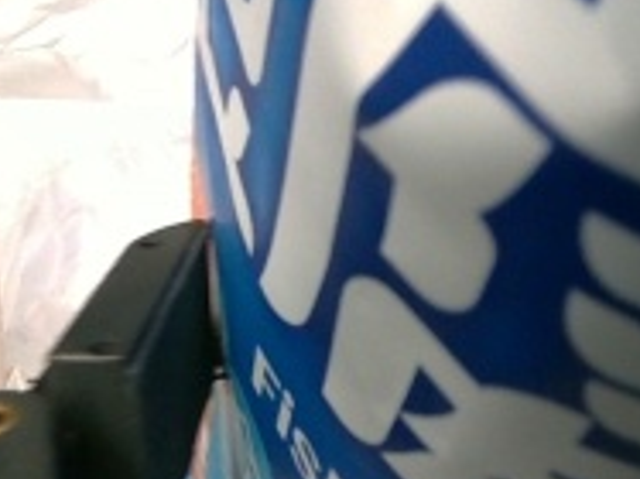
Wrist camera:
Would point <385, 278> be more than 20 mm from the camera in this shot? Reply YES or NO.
YES
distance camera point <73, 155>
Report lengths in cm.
Approximately 21.9 cm.
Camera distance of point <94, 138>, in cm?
22.2 cm or so.
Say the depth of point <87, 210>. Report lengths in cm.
22.0 cm.
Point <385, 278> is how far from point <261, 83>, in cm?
Best guess: 1.7 cm.
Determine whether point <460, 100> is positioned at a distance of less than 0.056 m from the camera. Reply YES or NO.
YES
